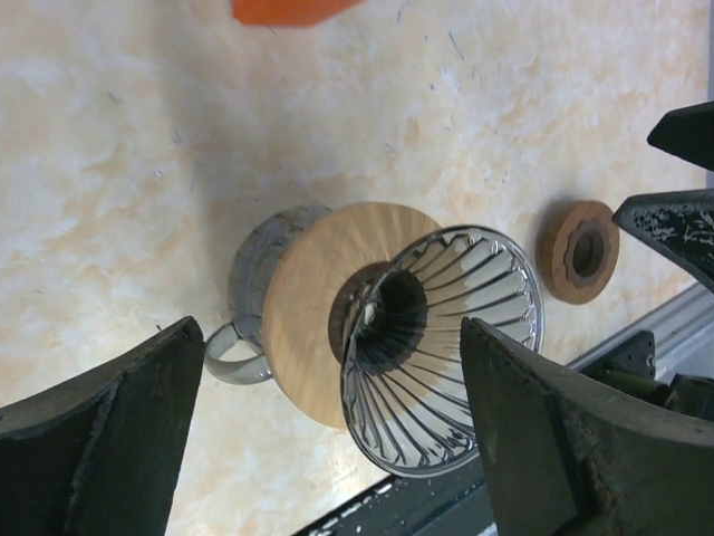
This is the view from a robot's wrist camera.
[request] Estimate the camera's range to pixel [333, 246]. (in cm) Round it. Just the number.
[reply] 23
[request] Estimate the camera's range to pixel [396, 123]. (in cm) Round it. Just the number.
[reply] 36
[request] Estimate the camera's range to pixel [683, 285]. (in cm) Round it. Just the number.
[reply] 63
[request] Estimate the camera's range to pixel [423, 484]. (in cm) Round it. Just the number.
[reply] 44
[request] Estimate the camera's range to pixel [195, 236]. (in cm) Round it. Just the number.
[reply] 30
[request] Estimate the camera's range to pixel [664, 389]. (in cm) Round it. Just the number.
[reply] 49
